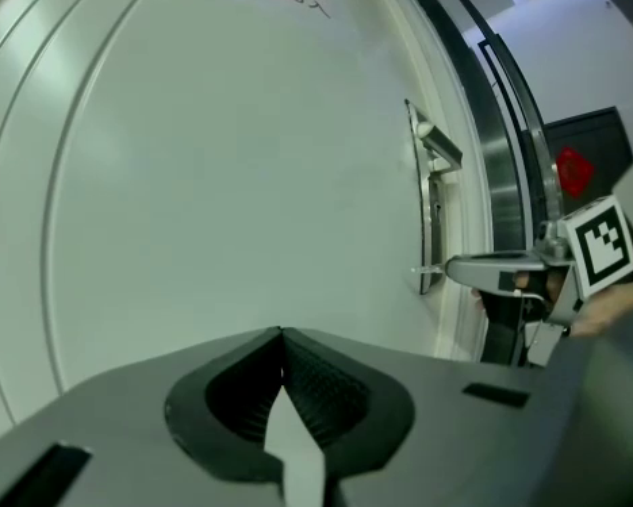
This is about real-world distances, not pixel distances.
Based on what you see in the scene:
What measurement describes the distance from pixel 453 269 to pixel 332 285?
140 mm

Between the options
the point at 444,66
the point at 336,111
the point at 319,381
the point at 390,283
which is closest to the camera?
the point at 319,381

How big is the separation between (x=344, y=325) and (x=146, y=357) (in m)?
0.188

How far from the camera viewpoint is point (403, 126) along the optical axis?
0.291m

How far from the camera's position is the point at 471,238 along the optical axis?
0.355m

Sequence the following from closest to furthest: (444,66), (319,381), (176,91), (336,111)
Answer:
(319,381), (176,91), (336,111), (444,66)

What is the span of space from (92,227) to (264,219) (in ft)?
0.447

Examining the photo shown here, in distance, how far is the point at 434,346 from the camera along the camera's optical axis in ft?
1.181

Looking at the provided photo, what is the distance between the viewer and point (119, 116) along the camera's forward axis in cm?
9.2

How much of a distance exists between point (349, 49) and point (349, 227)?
28.8 centimetres

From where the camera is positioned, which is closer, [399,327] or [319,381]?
[319,381]

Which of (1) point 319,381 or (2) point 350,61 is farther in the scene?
(2) point 350,61

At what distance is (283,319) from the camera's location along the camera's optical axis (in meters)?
0.182

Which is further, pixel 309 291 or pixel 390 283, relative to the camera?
pixel 390 283

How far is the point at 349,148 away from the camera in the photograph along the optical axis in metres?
0.221

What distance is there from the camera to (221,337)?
151 millimetres

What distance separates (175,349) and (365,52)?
47.8cm

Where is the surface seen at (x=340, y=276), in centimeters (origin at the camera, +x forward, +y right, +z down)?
(21.7, 2.5, 2.4)

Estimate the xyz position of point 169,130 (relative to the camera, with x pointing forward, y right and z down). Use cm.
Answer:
(11.7, -11.4, -9.6)

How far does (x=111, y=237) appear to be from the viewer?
10.1 centimetres

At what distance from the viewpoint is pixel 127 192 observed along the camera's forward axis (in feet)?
0.345

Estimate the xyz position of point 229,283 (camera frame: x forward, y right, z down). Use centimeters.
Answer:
(15.3, -6.9, 2.5)

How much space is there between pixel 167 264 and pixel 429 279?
1.136ft
